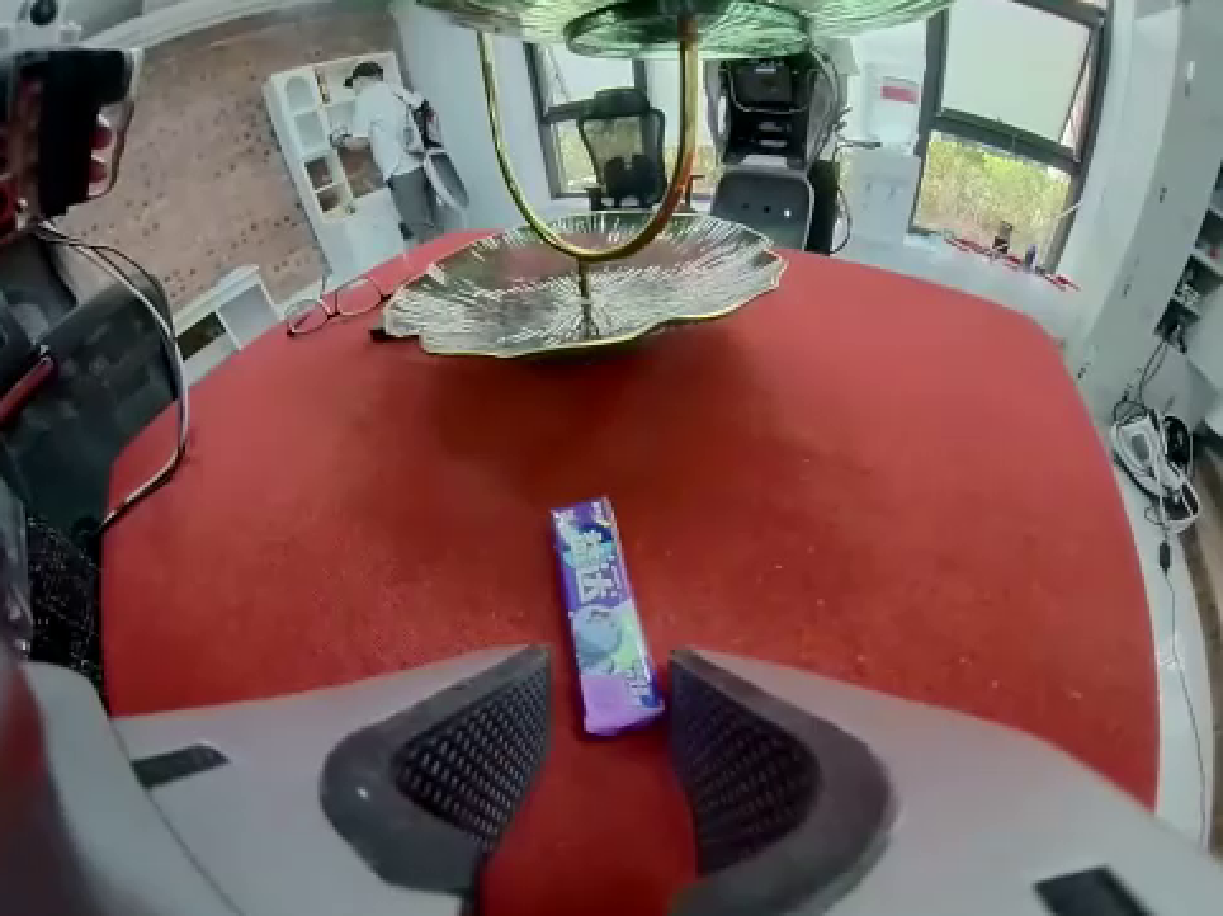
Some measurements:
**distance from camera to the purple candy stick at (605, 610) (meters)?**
Approx. 0.109 meters

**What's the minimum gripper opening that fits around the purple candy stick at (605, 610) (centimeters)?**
Approx. 2.1 centimeters

